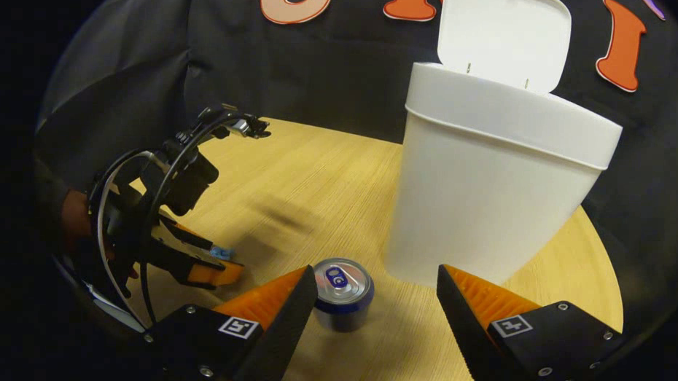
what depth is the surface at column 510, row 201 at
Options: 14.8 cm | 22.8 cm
14.8 cm
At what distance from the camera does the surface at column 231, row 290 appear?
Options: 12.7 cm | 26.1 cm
26.1 cm
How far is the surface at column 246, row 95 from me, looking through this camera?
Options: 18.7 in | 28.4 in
28.4 in
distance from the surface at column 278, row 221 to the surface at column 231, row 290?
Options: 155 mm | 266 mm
155 mm
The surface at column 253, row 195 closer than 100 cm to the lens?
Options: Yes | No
Yes
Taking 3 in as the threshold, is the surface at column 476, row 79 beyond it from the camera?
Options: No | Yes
Yes
